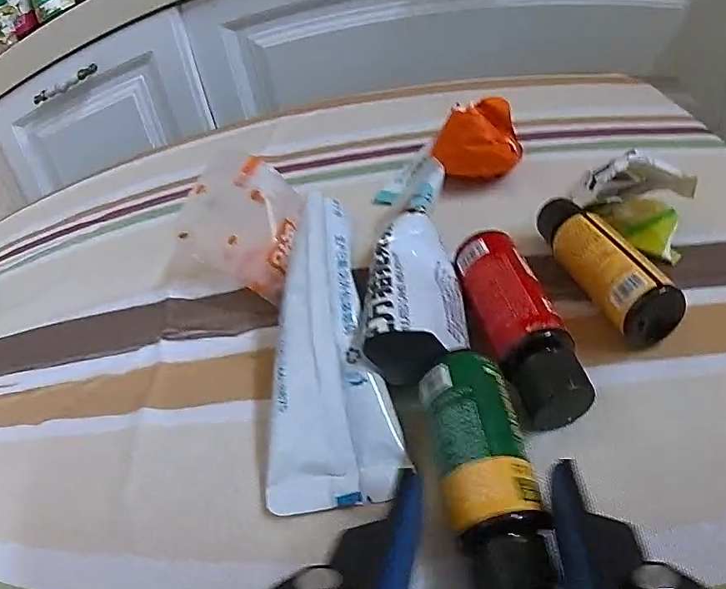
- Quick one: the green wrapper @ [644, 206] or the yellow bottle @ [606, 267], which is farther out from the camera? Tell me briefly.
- The green wrapper is further.
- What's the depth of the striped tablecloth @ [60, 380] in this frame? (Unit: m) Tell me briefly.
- 0.211 m or so.
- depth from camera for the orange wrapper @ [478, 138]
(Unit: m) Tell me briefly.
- The depth is 0.222 m.
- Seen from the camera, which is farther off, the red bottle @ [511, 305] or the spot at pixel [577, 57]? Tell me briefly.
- I'd go with the spot at pixel [577, 57].
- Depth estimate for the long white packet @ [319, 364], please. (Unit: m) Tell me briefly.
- 0.146 m, roughly.
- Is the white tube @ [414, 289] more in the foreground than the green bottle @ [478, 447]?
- Nope
